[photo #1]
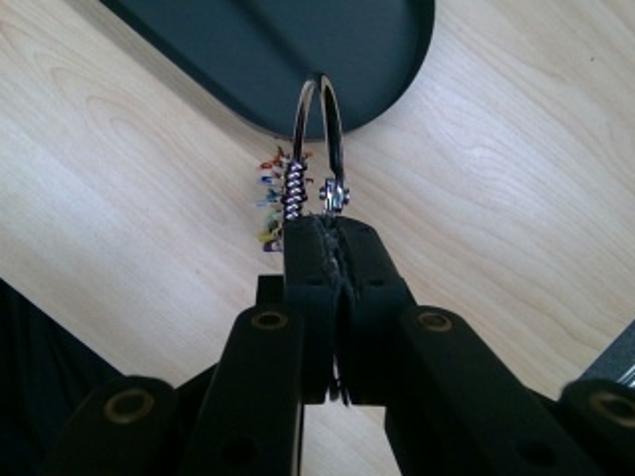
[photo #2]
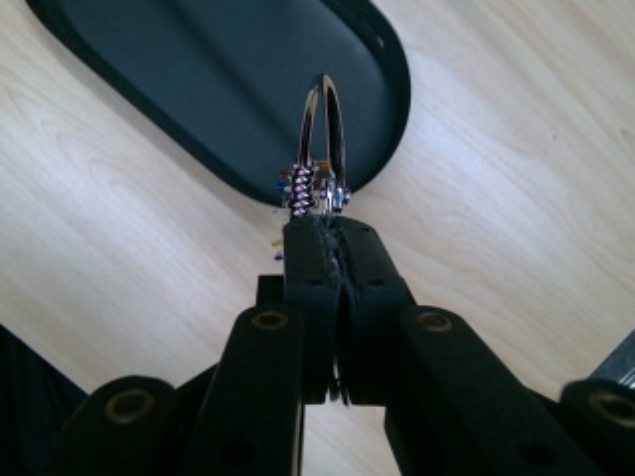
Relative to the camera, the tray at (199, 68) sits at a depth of 12 in.
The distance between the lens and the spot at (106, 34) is 12 in.
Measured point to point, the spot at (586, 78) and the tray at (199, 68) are 11 in apart.
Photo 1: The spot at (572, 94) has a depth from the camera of 12 in.
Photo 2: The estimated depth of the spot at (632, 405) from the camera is 2 in.
